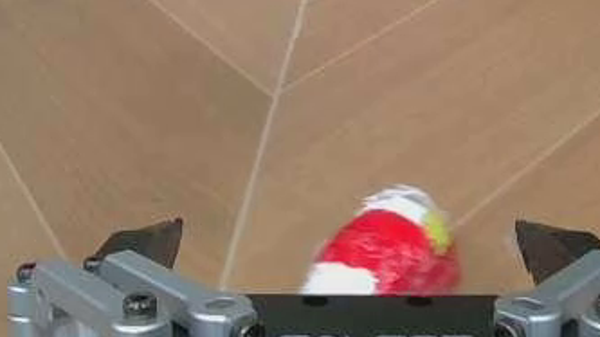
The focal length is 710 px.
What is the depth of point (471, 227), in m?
0.318
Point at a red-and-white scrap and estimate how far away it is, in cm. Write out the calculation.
Pixel: (384, 253)
Endpoints: (327, 240), (453, 240)
Span in pixels = 453 - 327 = 126 px
True span ≈ 4.7 cm
Distance = focal length · true span / span in pixels = 710 · 4.7 / 126 = 26.5 cm
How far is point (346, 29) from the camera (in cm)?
45.7
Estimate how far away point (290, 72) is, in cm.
43.2
